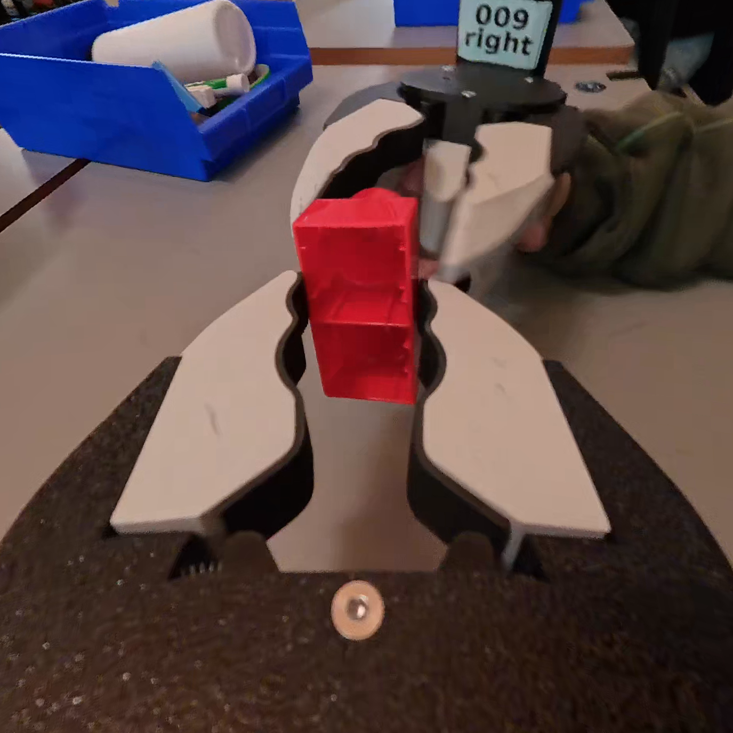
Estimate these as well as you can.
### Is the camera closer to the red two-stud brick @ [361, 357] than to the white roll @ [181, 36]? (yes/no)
yes

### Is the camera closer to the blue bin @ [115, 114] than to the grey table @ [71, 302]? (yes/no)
no

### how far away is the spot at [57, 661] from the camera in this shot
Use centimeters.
I'd estimate 5.0 cm.

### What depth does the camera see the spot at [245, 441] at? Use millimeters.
76 mm or so.

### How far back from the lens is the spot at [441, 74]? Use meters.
About 0.190 m.

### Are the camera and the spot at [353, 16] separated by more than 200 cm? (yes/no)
no

